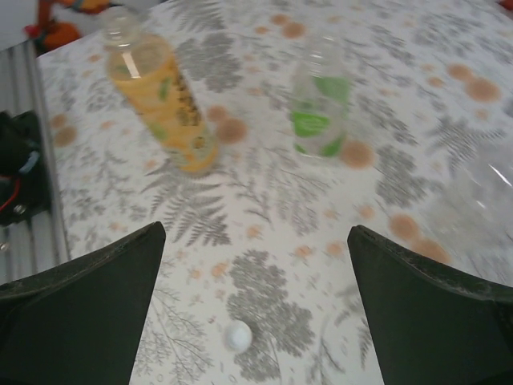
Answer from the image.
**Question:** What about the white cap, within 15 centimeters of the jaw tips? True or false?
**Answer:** false

